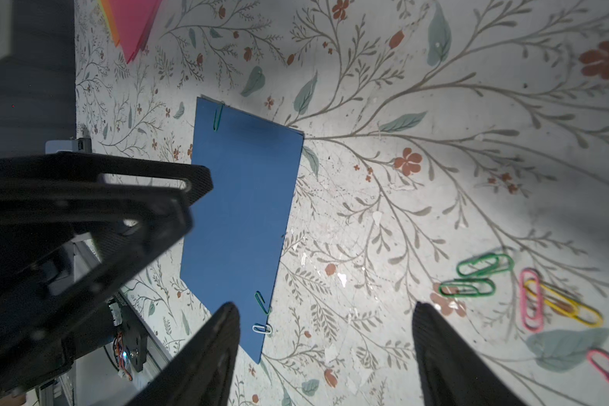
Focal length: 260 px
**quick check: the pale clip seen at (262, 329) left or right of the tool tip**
left

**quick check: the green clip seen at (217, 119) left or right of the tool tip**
left

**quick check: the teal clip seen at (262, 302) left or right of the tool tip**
left

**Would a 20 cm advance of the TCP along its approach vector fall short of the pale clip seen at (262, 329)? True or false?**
False.

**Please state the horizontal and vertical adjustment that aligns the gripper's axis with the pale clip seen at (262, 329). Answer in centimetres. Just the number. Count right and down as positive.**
-6.3, 14.4

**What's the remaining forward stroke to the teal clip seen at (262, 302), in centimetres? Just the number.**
10.0

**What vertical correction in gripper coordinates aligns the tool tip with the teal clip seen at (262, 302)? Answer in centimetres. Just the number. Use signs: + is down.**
12.0

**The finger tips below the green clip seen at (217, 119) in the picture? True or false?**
True.

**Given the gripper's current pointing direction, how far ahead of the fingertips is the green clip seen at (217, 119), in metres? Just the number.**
0.191

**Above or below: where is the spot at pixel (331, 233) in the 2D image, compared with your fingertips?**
Above.

